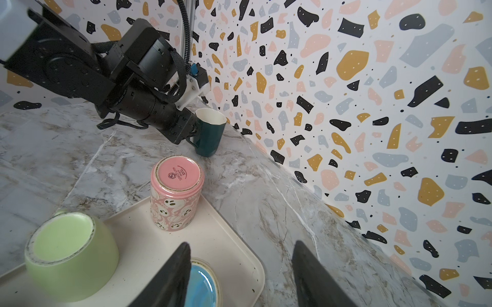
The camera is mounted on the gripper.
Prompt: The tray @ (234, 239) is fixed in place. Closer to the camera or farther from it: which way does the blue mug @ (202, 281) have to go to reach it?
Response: farther

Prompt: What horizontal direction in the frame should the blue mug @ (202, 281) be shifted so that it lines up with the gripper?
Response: right

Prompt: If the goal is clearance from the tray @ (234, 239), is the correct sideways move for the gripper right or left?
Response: right

